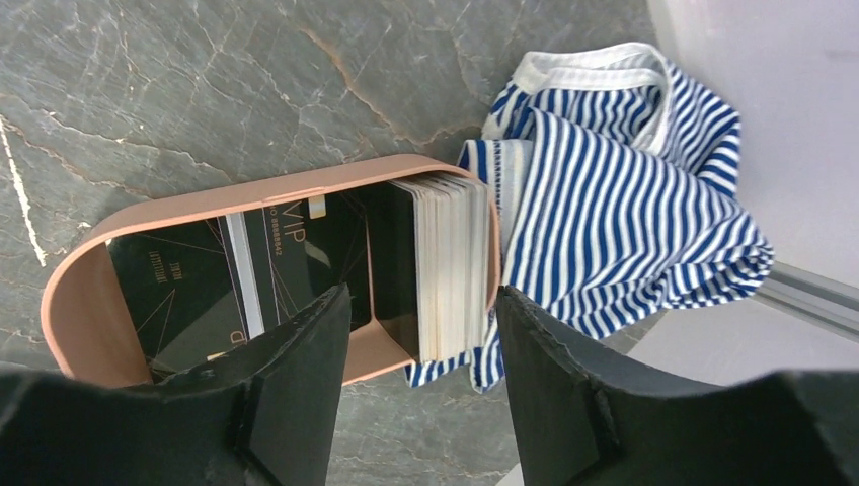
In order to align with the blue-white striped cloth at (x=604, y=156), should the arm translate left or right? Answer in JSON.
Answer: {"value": "right"}
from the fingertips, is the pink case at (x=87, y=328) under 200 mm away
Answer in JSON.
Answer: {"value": true}
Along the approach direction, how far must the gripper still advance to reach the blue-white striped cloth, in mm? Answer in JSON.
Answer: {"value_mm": 114}
